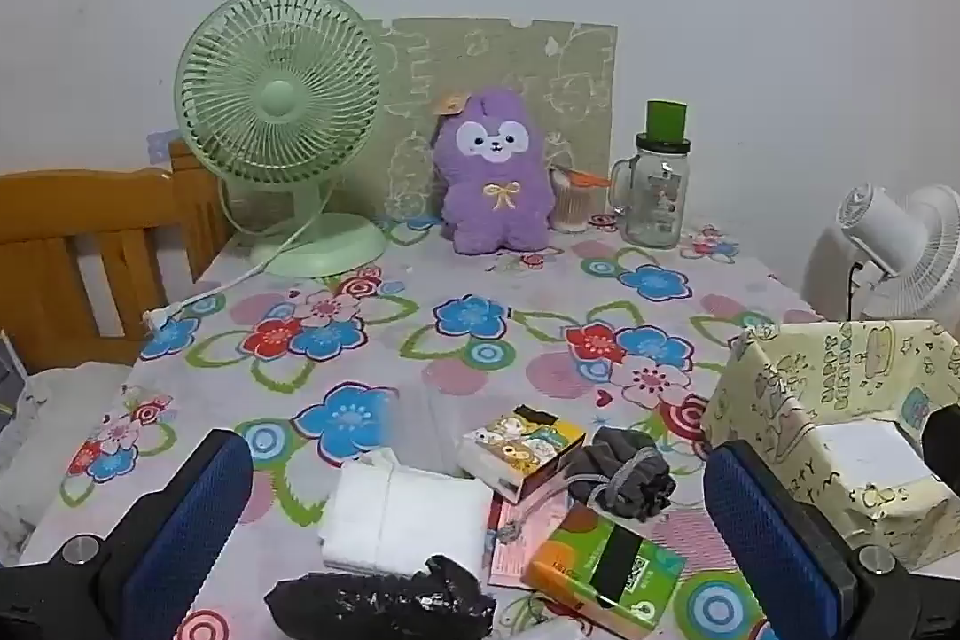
Could a parallel gripper set to 7.5 cm close around the purple plush at pixel (x=491, y=166)? (Y/N)
N.
For this image, determine the depth of the green fan at pixel (x=279, y=81). Reply in plain English.
In camera coordinates, the green fan at pixel (x=279, y=81) has a depth of 47.1 cm.
What's the camera's distance to the black plastic bag at pixel (x=378, y=621)? Reply in plain English.
In camera coordinates, the black plastic bag at pixel (x=378, y=621) has a depth of 20.8 cm.
